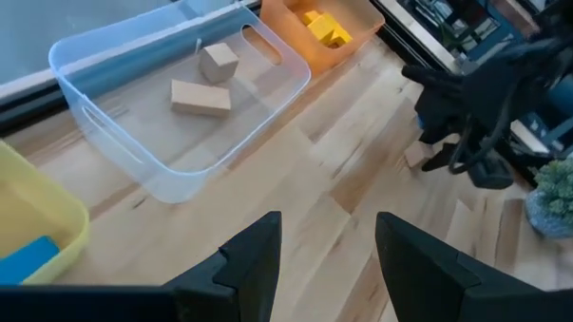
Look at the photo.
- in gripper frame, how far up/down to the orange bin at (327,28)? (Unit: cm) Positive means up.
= 10
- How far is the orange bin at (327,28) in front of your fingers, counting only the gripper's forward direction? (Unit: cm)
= 41
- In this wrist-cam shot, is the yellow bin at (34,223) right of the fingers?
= No
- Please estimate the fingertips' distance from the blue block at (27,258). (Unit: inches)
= 9
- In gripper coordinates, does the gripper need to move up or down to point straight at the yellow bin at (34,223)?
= down
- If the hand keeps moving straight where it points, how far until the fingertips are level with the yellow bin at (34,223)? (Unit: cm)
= 10
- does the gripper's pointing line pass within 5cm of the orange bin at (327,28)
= No
